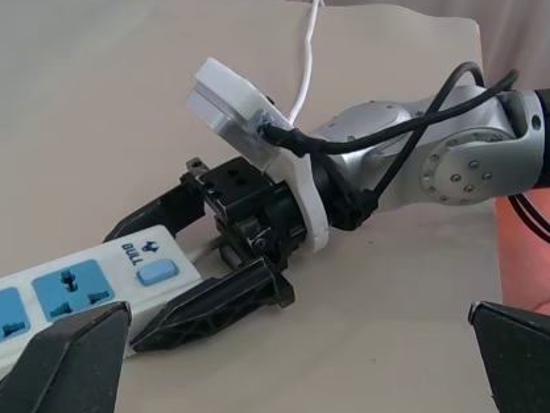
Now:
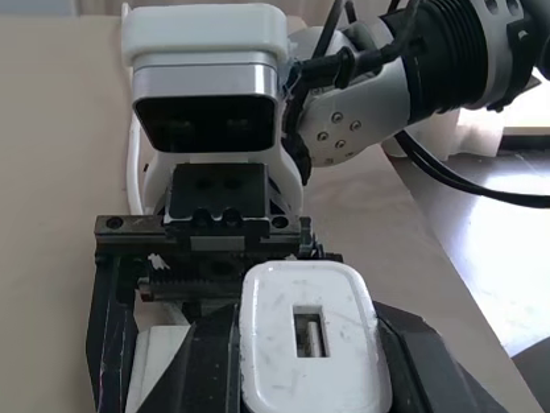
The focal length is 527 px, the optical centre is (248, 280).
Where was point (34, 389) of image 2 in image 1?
hidden
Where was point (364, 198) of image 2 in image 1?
[446, 211]
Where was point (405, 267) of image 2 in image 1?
[450, 272]
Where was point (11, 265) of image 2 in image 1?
hidden
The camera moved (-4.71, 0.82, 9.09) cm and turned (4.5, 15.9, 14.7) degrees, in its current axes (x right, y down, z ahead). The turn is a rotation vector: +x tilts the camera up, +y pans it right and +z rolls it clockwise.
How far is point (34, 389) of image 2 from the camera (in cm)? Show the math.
Match in image 1: hidden, so can't triangulate
Estimated depth ≈ 19.6 cm
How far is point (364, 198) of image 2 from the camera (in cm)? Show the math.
Match in image 1: (446, 211)
Lens distortion: small
Without the rotation = (446, 211) rotated by (-4.5, -15.9, -14.7) degrees = (275, 229)
Disparity in x = 275 - 364 = -89 px
Pixels from centre = 275 - 248 = 27 px
Depth = (focal length × move right - pixels from centre × move ahead) / disparity = (527 × (-4.71) - 27 × 9.09) / (-89) = (-2482.17 - 245.43) / (-89) = -2727.6 / (-89) = 30.6 cm
